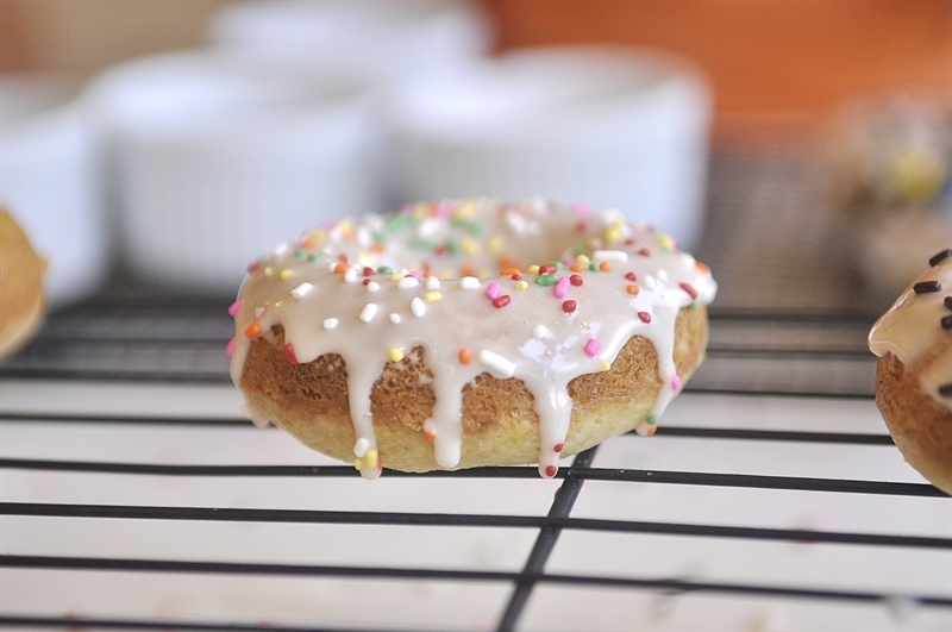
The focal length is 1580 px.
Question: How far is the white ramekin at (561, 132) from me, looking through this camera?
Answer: 41.8 centimetres

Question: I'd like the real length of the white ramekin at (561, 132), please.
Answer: 8.8 centimetres

